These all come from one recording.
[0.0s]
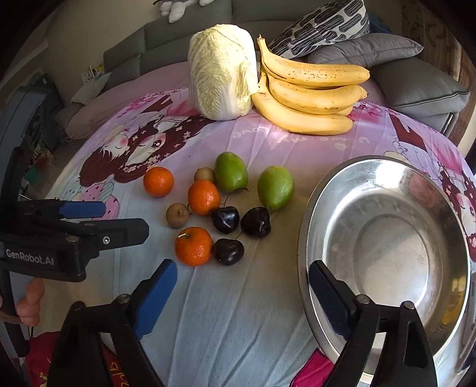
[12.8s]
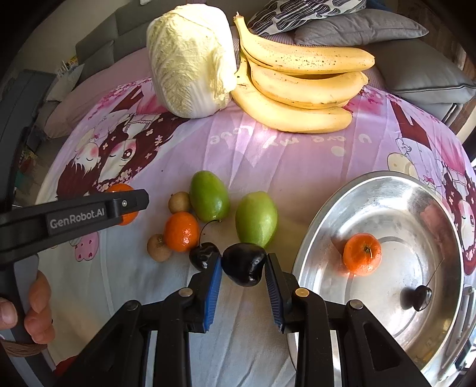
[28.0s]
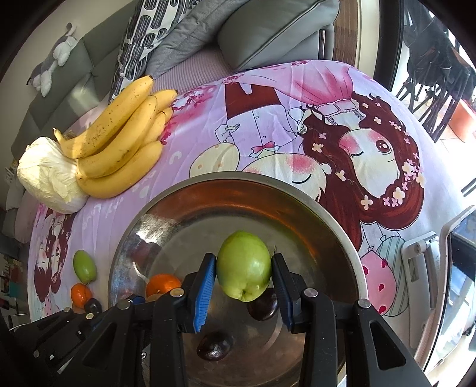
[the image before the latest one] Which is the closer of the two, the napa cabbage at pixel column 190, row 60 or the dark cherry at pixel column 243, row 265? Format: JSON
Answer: {"estimate": "dark cherry"}
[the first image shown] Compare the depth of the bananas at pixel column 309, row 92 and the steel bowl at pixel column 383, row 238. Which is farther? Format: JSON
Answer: {"estimate": "bananas"}
